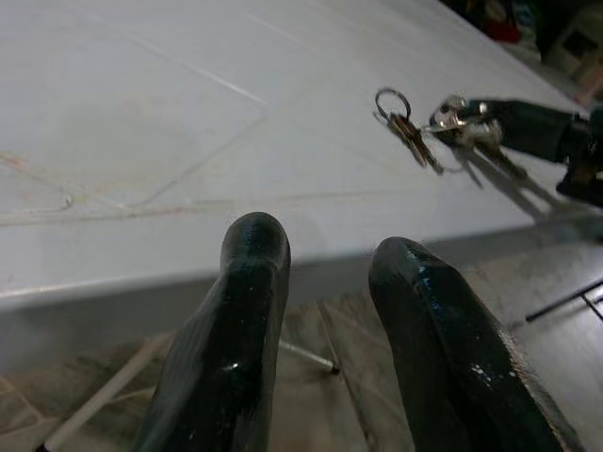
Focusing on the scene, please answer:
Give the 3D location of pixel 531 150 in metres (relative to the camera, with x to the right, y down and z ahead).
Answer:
(0.150, -0.050, 0.251)

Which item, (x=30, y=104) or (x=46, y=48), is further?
(x=46, y=48)

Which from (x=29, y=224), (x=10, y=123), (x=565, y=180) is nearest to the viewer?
(x=29, y=224)

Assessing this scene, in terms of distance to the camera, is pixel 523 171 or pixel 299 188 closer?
pixel 299 188

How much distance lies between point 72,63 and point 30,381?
2.451 feet

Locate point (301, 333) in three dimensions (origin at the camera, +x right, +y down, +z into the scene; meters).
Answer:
(-0.007, 0.262, 0.928)

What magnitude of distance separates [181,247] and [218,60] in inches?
5.71

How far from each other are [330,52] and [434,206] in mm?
166

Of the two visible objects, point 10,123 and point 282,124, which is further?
point 282,124

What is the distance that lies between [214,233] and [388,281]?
78 millimetres

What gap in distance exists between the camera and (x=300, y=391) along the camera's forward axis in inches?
33.43

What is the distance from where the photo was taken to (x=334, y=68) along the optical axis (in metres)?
0.28

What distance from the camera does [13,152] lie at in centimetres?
13.9

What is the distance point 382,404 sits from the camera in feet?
2.94

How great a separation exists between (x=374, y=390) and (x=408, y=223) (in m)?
0.82

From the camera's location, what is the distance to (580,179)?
241mm

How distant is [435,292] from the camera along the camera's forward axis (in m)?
0.07

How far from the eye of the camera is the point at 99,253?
12.6 cm

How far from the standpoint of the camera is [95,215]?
13.4 centimetres

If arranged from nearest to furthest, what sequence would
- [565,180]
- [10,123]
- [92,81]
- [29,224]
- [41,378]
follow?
[29,224]
[10,123]
[92,81]
[565,180]
[41,378]

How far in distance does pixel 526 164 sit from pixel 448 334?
276 millimetres

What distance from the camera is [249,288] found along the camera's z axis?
6.9 cm

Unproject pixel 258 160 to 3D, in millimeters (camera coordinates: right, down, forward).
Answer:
(-22, -31, 183)
